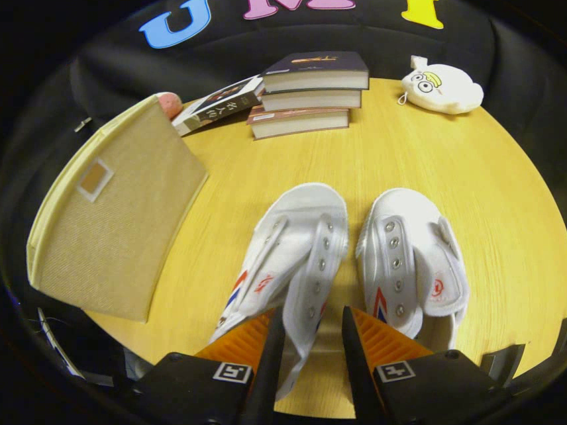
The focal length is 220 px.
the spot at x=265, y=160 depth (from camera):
12.6 inches
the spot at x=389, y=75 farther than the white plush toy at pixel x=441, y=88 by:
10.6 inches
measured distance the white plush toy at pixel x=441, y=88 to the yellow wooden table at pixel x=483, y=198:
10.8 inches
